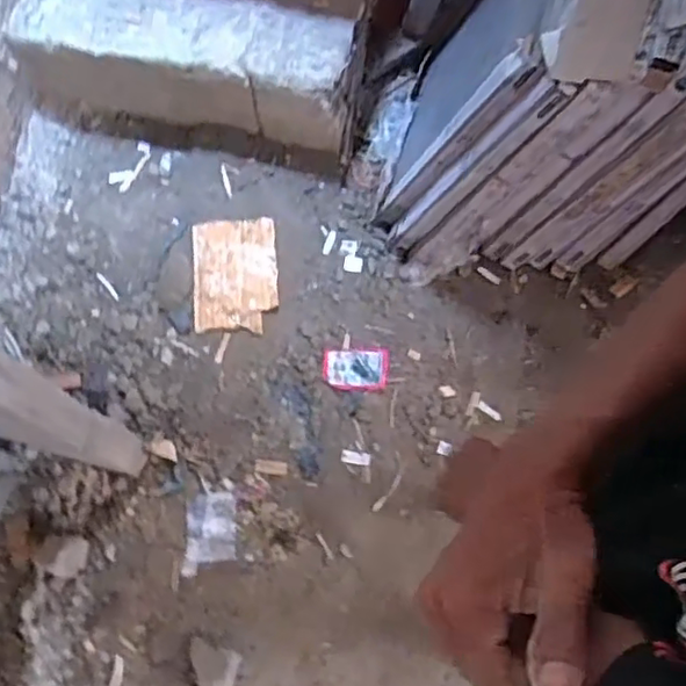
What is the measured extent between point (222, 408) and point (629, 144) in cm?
97.0

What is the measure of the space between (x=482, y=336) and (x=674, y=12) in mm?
708

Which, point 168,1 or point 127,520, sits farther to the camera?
point 168,1

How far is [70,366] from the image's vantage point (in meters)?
1.625

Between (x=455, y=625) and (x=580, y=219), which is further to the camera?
(x=580, y=219)

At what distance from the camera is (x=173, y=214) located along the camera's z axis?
1.731 metres

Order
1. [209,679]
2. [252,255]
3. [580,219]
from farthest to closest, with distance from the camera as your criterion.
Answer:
[252,255] → [580,219] → [209,679]

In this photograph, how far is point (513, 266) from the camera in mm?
1645

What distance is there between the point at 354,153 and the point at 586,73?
766 millimetres

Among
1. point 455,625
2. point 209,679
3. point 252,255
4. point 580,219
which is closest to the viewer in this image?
point 455,625

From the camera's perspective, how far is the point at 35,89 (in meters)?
1.829

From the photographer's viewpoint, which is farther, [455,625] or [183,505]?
[183,505]

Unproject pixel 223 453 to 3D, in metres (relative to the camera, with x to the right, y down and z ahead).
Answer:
(-0.265, 0.250, 1.545)

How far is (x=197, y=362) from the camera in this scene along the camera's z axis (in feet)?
5.252

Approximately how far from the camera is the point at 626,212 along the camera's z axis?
145.6 cm

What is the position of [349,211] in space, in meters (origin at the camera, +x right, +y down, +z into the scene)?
(0.016, -0.308, 1.727)

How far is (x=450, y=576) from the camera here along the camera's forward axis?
1.169 feet

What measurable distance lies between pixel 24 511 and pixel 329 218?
0.948 metres

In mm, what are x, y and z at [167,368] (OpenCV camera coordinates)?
(-397, 63, 1589)

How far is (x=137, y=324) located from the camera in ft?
5.298

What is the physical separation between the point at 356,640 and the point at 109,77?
4.555ft

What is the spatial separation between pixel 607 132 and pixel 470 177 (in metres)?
0.258

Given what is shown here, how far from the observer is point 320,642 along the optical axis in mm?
1359
